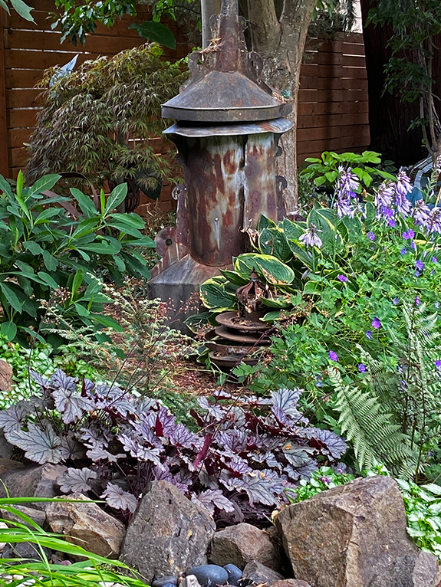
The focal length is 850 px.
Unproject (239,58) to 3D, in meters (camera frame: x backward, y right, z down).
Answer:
(-4.92, 0.11, -1.35)

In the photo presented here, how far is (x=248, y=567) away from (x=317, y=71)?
11202mm

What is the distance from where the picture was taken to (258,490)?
252 centimetres

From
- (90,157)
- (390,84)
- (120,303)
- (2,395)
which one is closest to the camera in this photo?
(2,395)

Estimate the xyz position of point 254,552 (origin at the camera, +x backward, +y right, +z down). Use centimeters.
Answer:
(-231, 9, 70)

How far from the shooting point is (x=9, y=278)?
159 inches

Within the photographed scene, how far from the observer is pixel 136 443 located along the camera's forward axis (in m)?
2.46

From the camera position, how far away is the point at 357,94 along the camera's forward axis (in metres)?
14.1

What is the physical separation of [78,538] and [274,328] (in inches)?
68.4

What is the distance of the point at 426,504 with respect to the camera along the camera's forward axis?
8.25 ft

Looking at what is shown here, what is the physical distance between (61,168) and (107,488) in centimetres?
473

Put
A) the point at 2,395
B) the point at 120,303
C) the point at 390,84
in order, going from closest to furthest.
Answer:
the point at 2,395 < the point at 120,303 < the point at 390,84

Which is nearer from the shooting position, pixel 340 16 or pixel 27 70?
pixel 27 70

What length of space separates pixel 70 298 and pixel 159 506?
66.0 inches

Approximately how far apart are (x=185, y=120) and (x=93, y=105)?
210 cm

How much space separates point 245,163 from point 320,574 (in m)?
2.98

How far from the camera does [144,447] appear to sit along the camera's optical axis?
2466 mm

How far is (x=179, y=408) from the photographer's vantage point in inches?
125

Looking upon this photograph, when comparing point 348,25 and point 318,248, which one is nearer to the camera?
point 318,248

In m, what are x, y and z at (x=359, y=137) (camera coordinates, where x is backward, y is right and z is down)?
(-14.36, 2.31, -2.60)

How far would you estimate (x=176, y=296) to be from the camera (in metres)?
4.72

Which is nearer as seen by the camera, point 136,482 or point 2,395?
point 136,482

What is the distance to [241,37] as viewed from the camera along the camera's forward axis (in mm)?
5035
